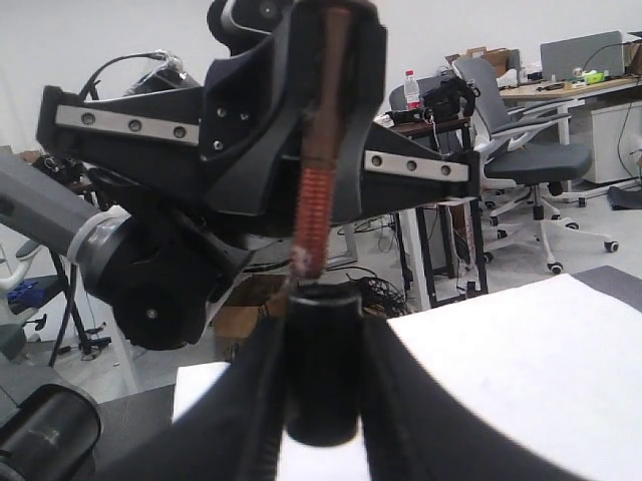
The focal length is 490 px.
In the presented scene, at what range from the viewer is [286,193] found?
0.175 meters

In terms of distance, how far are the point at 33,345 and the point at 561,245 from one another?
273.3cm

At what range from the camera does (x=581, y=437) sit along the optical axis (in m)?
0.444

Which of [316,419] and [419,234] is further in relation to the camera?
[419,234]

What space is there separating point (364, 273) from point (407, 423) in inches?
102.84

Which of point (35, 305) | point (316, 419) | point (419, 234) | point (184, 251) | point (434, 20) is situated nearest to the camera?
point (316, 419)

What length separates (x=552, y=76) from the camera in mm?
3389

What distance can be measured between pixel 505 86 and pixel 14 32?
3.631 metres

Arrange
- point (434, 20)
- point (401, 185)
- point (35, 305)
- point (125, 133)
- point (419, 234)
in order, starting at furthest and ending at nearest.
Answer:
point (434, 20)
point (35, 305)
point (419, 234)
point (401, 185)
point (125, 133)

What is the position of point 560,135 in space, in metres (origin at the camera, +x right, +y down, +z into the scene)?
(1.475, -0.509, 3.066)

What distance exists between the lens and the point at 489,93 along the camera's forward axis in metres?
2.427

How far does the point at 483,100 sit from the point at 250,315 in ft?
4.819

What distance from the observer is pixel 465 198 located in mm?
202

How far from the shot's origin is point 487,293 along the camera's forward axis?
2.169 meters

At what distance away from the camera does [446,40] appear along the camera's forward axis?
12.235 feet

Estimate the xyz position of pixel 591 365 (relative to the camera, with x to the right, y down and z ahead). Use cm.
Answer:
(29.2, 16.0, 53.7)

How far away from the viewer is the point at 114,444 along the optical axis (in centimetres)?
56.6

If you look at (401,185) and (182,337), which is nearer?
(401,185)

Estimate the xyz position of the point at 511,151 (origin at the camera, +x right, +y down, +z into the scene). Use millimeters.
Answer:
(1033, -361, 2699)

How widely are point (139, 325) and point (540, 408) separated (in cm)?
40.7

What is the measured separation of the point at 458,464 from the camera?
0.205 ft

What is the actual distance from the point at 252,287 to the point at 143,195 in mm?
2041
